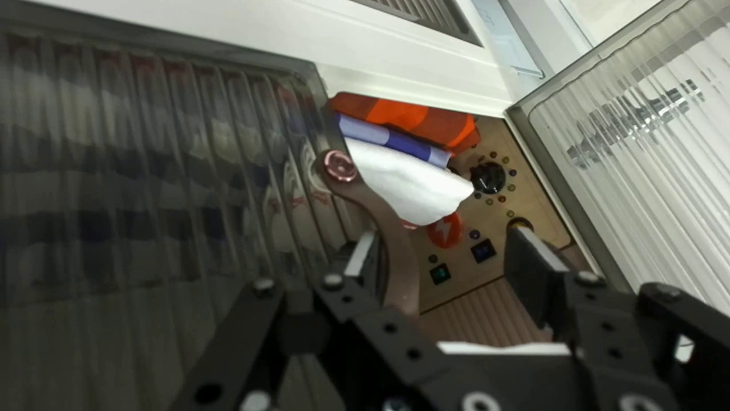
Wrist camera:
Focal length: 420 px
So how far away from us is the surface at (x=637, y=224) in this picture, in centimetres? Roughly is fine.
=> Roughly 27 cm.
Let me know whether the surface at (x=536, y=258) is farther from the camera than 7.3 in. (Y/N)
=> N.
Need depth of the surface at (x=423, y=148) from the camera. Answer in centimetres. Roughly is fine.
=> Roughly 33 cm.
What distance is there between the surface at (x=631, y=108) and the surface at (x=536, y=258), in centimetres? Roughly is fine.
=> Roughly 20 cm.
